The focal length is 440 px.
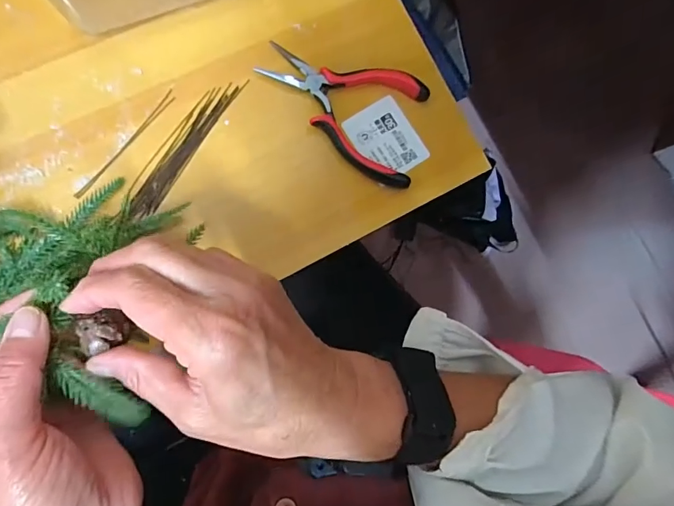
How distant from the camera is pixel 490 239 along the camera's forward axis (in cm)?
89.6

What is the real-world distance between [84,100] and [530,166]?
3.253 ft

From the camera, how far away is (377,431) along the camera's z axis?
0.697ft

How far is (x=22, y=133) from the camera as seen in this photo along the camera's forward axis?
29.5 cm

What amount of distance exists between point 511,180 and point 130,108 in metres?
0.809

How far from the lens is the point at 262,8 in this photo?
0.338m

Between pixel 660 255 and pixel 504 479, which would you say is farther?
pixel 660 255

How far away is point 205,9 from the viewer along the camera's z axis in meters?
0.331

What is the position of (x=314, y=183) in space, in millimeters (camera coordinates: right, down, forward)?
(-18, -52, 335)

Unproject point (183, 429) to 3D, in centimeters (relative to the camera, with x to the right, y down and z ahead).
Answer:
(-6.8, 7.8, 19.1)

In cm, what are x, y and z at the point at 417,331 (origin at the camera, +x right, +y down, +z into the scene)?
(5.9, 5.8, 33.5)

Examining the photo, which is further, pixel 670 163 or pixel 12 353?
pixel 670 163

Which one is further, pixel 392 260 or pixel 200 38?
pixel 392 260

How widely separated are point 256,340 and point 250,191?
0.170m

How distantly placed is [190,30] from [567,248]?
3.197 ft

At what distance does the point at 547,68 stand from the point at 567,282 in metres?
0.469

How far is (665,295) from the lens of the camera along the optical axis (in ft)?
3.330

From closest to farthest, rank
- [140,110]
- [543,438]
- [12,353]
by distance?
[12,353], [543,438], [140,110]

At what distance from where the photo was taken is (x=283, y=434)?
0.191 meters

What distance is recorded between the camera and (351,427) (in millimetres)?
208

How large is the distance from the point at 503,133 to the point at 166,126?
95.4 cm

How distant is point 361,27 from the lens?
0.355 m

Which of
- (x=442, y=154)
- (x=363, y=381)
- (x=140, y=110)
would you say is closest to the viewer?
(x=363, y=381)
